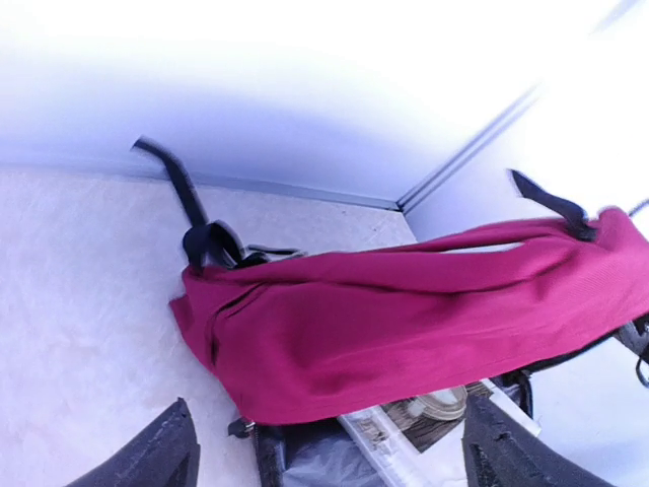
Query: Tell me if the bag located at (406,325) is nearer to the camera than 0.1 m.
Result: Nope
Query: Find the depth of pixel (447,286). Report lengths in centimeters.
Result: 17.9 cm
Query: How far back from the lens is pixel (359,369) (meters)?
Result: 0.195 m
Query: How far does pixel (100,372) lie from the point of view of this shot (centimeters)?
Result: 27.0 cm
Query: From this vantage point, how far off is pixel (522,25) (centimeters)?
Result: 45.6 cm
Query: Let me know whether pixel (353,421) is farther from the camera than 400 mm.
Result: Nope
